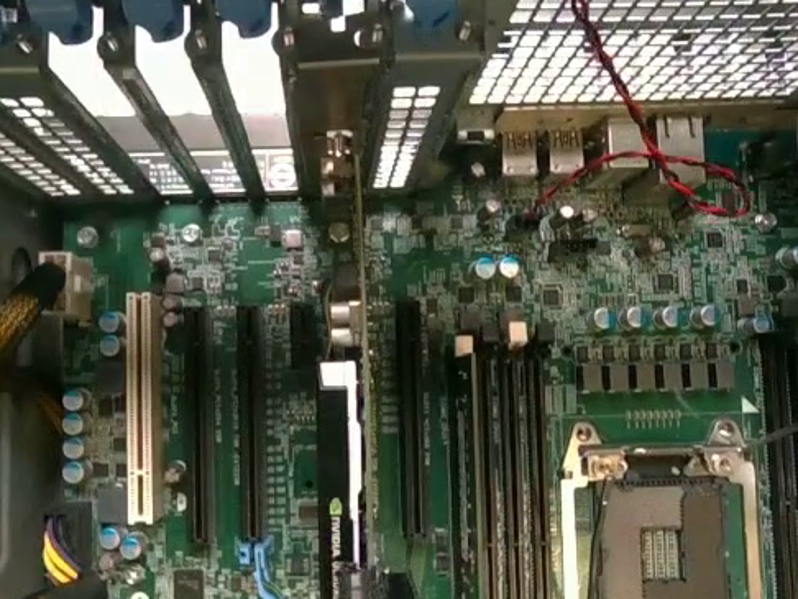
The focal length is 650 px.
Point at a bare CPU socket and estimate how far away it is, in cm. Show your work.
Location: (664, 545)
Edges: (566, 546), (759, 537)
Apparent span = √((759 − 566)² + (546 − 537)²) = 193 px
Physical span ≈ 7.6 cm
Distance = focal length × physical span / apparent span = 650 × 7.6 / 193 = 25.6 cm
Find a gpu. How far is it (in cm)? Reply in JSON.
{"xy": [339, 461], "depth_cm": 18.6}
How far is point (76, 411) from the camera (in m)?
0.247
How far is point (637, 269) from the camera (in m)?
0.255
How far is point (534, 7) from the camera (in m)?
0.165
